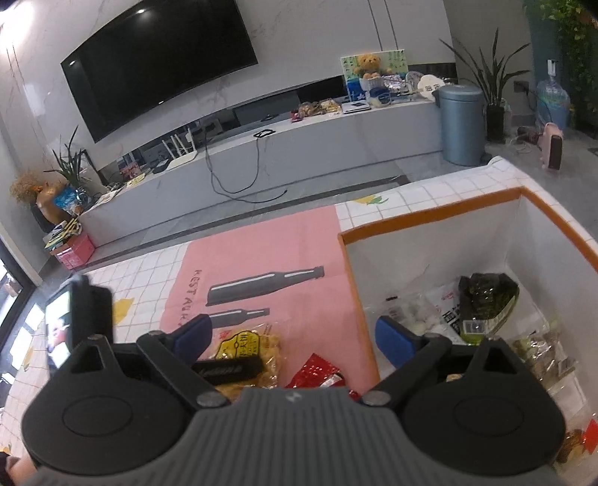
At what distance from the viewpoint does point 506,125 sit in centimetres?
126.3

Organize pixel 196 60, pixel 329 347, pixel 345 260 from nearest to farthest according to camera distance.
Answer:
pixel 345 260, pixel 329 347, pixel 196 60

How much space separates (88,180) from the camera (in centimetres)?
163.1

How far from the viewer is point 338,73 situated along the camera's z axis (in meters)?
1.338

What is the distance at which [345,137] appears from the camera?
1330 millimetres

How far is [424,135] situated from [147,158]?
1706 millimetres

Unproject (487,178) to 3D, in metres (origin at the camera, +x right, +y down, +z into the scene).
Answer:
(0.355, -0.137, 0.417)

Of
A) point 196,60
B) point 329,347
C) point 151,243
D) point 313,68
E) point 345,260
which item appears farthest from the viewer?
point 151,243

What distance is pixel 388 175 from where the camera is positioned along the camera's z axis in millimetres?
1304

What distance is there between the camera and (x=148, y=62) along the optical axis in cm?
114.3

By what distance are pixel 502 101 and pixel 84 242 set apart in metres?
3.016

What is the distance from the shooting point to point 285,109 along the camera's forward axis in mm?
1509

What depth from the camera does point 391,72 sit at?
127.3cm

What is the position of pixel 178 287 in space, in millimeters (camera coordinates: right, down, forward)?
(-190, 57, 429)

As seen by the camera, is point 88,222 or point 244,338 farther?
point 88,222

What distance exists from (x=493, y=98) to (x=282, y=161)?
1346 mm

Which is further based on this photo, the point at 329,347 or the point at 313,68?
the point at 313,68

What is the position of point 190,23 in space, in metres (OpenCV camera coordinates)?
(-0.552, -1.198, 1.026)

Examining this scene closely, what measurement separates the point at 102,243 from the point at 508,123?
2.943 metres

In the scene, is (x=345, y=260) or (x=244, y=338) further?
(x=244, y=338)

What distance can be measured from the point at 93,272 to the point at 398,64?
1.702 meters

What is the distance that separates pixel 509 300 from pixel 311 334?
0.215 meters

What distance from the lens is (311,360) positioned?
26.8 cm
